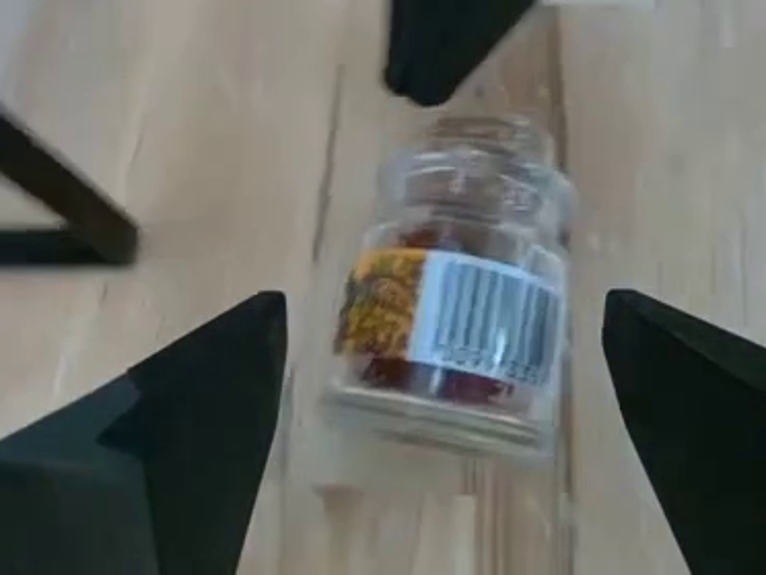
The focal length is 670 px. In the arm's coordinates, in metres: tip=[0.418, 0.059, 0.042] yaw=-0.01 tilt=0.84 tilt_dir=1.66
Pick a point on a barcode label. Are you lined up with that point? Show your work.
Barcode label: at (486, 334)
Spot straight below the gripper: (455, 326)
Gap right in the image ~ 0.005 m
Gap up in the image ~ -0.003 m
Image right, in the arm's axes = (cos(yaw), sin(yaw)) = (cos(-0.01), sin(-0.01)) = (1.000, -0.010)
Image up, in the arm's axes = (-sin(yaw), cos(yaw)) = (0.010, 1.000)
Move = gap right * image right + gap up * image up = 0.005 * (1.000, -0.010) + (-0.003) * (0.010, 1.000) = (0.005, -0.003) m
Goal = tip + move = (0.418, 0.059) + (0.005, -0.003) = (0.423, 0.056) m
Length of the move = sqrt(0.005**2 + (-0.003)**2) = 0.006 m
Lined up (within 0.02 m)? 0.006 < 0.02, so yes
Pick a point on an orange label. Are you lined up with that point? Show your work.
Orange label: at (381, 289)
Spot straight below the gripper: (455, 326)
Gap right in the image ~ -0.011 m
Gap up in the image ~ 0.005 m
Image right, in the arm's axes = (cos(yaw), sin(yaw)) = (cos(-0.01), sin(-0.01)) = (1.000, -0.010)
Image up, in the arm's axes = (-sin(yaw), cos(yaw)) = (0.010, 1.000)
Move = gap right * image right + gap up * image up = -0.011 * (1.000, -0.010) + 0.005 * (0.010, 1.000) = (-0.011, 0.005) m
Goal = tip + move = (0.418, 0.059) + (-0.011, 0.005) = (0.407, 0.064) m
Length of the move = sqrt((-0.011)**2 + 0.005**2) = 0.012 m
Lined up (within 0.02 m)? 0.012 < 0.02, so yes
